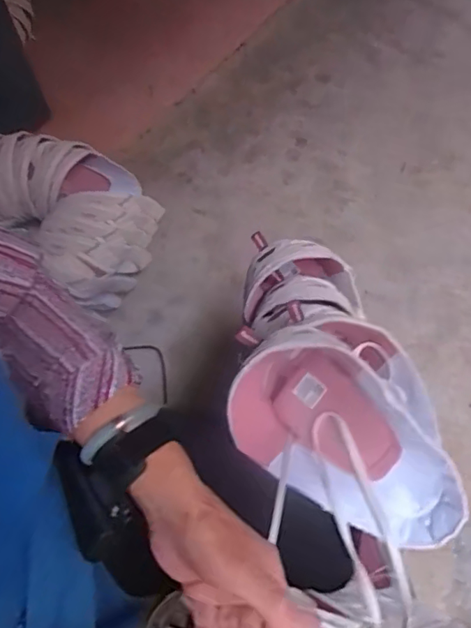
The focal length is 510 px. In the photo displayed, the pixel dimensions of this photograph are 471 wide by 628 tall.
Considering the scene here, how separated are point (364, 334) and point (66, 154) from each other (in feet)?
2.19

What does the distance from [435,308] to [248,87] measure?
74.1 cm

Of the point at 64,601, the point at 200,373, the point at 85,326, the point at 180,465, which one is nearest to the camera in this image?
the point at 180,465

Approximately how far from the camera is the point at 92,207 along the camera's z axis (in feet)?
2.83

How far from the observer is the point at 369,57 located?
1342 mm

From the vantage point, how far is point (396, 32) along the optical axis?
4.443 feet

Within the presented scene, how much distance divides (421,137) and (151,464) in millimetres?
1100

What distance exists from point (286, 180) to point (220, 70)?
0.43 m

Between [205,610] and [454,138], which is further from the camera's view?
[454,138]

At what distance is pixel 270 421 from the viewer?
52.4cm

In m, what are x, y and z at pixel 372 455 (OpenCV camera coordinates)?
(0.127, 0.129, 0.482)

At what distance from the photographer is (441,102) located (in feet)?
4.05

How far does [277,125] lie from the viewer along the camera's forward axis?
1.21 meters

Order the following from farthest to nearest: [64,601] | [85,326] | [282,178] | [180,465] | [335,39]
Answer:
1. [335,39]
2. [282,178]
3. [64,601]
4. [85,326]
5. [180,465]

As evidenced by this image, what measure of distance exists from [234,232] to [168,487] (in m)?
0.75

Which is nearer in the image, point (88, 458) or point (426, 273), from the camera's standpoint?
point (88, 458)

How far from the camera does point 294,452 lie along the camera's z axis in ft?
1.64

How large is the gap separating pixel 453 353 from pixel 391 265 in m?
0.21

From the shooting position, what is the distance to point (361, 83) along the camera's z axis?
4.204ft

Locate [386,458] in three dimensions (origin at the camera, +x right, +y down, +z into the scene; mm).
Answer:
(139, 130, 478)

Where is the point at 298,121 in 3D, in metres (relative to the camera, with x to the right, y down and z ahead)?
(0.156, -0.477, 1.213)

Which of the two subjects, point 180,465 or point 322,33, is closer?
point 180,465

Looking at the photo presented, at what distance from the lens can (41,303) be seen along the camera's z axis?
15.33 inches
